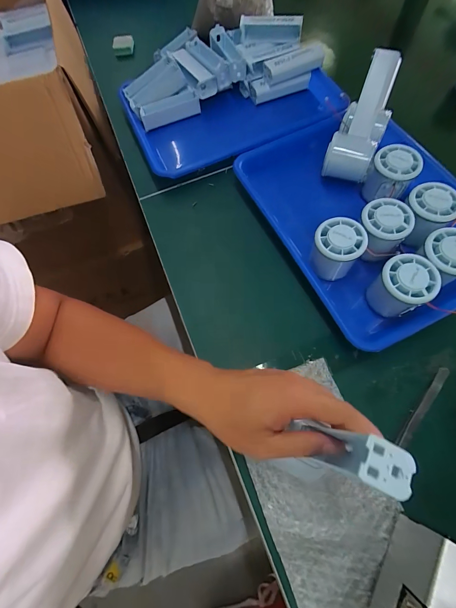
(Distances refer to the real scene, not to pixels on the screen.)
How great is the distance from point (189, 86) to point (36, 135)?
258mm

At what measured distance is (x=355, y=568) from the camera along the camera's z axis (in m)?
0.264

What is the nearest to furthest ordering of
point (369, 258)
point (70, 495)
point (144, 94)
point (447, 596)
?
1. point (447, 596)
2. point (70, 495)
3. point (369, 258)
4. point (144, 94)

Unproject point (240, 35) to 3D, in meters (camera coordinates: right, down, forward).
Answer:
(0.022, -0.466, 0.514)

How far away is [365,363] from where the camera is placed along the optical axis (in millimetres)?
340

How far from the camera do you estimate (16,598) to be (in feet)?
0.648

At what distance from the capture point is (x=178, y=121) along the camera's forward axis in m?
0.524

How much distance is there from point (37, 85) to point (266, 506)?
23.79 inches

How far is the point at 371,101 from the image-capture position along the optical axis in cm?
39.4

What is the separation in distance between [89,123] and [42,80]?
91mm

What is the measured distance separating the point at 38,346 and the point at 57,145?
0.301m

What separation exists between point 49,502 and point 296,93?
2.186 feet

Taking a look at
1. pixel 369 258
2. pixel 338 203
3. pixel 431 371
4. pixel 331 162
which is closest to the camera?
pixel 431 371

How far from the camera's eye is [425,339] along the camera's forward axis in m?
0.341

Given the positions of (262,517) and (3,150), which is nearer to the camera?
(262,517)

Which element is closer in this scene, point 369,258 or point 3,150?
point 369,258

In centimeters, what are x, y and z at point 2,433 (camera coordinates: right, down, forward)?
(-16.4, 9.4, 21.6)

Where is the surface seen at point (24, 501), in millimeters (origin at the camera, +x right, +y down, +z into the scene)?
(-152, 147, 221)

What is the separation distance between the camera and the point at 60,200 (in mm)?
469

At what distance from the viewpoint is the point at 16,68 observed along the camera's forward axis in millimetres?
574

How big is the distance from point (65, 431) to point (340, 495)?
0.271 m

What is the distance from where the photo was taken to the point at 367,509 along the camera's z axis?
11.02 inches
